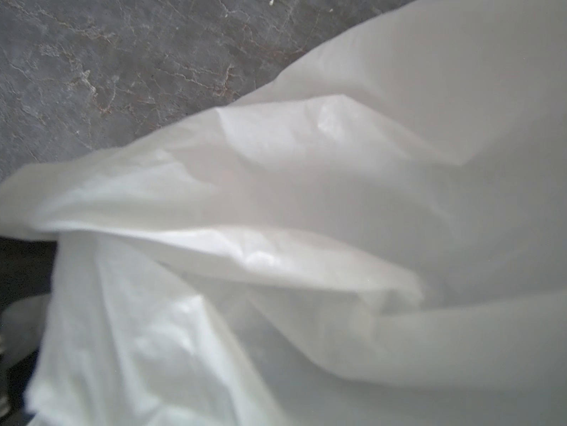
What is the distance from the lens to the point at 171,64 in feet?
0.566

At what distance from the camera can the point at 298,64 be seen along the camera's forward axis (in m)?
0.157

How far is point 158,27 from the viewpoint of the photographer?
17.6 cm

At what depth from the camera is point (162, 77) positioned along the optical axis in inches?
6.81

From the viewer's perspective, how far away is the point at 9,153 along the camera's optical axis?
0.190 m

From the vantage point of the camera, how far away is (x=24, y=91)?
191mm

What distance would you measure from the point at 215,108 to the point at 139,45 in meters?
0.078

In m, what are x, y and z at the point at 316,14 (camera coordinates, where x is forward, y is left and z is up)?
(0.158, -0.022, 0.123)

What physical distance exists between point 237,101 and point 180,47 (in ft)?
0.192

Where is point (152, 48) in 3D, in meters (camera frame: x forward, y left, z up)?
(0.175, 0.095, 0.112)

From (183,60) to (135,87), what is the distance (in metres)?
0.041

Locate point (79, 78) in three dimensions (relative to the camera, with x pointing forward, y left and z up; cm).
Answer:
(18.4, 15.5, 9.6)

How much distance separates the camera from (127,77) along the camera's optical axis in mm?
178

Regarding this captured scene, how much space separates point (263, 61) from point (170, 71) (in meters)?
0.069

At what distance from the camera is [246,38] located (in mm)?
165

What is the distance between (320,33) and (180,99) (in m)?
0.104

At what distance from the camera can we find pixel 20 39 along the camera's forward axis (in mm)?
194
